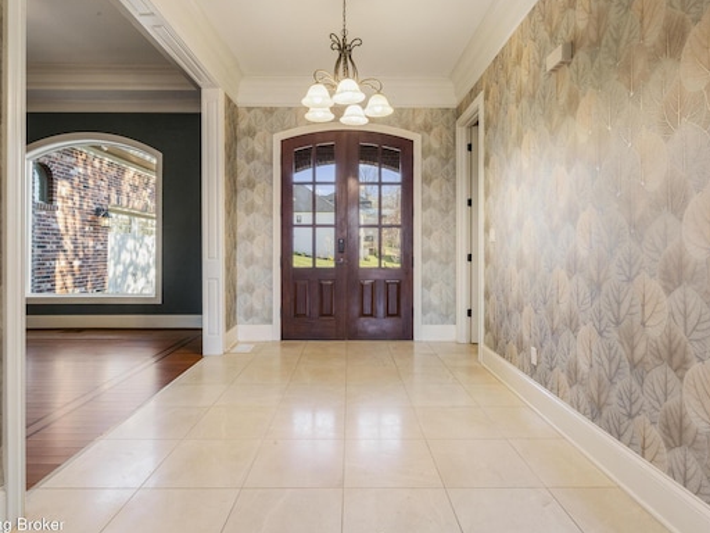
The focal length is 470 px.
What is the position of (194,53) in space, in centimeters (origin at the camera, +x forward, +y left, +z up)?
(371, 129, 172)

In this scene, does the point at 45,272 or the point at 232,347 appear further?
the point at 45,272

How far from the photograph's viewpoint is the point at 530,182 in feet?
10.3

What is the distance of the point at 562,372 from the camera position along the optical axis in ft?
8.80

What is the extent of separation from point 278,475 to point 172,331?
419 centimetres

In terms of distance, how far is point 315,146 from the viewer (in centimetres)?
523

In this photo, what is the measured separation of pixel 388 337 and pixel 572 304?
2954 mm

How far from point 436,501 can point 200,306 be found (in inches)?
184

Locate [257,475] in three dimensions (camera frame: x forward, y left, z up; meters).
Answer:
(2.17, 0.45, -0.96)

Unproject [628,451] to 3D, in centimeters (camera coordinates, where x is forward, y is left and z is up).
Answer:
(205, -118, -80)

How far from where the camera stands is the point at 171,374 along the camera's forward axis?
12.8ft

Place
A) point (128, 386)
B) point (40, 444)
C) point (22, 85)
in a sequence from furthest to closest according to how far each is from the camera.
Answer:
1. point (128, 386)
2. point (40, 444)
3. point (22, 85)

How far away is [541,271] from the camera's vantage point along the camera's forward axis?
2.97m

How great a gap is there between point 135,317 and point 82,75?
2.91 meters

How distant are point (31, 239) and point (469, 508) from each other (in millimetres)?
6808

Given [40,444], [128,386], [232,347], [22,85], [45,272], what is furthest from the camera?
[45,272]

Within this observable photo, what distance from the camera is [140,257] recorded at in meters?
7.75

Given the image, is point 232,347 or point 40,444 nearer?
point 40,444

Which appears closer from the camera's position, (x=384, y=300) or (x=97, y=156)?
(x=384, y=300)

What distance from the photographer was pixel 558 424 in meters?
2.71

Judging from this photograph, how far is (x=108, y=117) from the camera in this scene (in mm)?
5786

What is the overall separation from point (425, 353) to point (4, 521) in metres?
3.61

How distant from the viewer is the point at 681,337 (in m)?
1.73
